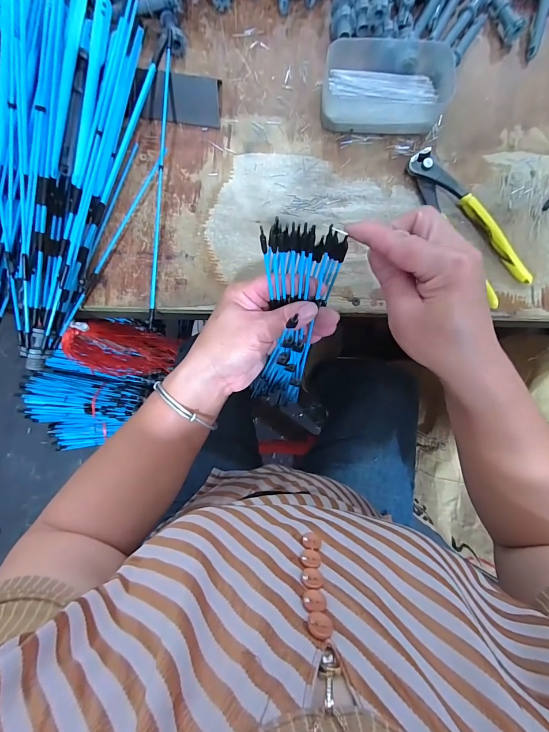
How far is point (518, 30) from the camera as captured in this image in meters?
0.338

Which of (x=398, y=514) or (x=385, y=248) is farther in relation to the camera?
(x=398, y=514)

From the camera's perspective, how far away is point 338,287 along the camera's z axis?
1.042 ft

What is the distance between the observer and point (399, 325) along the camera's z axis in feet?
0.705

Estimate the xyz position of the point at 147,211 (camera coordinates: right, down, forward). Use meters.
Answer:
(-0.123, -0.151, 0.315)

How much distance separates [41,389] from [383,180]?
3.089 ft

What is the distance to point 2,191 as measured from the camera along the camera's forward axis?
0.265 meters

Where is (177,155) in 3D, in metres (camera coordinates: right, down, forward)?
(-0.095, -0.208, 0.320)

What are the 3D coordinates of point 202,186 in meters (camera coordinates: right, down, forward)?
(-0.071, -0.177, 0.319)

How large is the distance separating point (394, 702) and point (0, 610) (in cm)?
20.1

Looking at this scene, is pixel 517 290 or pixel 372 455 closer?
pixel 517 290

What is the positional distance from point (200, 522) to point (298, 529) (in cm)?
6.4

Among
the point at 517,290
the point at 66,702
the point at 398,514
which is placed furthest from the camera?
the point at 398,514

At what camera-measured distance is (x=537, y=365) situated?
0.391 m

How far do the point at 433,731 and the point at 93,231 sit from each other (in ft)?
1.250

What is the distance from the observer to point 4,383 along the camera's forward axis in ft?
3.408

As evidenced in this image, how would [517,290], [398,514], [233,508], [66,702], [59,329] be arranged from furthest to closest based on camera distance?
[398,514], [517,290], [59,329], [233,508], [66,702]

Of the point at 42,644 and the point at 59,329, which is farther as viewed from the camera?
the point at 59,329

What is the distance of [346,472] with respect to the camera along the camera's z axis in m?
0.454

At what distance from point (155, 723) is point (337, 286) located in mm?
308

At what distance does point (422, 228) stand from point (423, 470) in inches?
19.48

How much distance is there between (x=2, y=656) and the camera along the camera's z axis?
13.5 centimetres

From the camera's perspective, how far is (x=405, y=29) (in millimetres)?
325
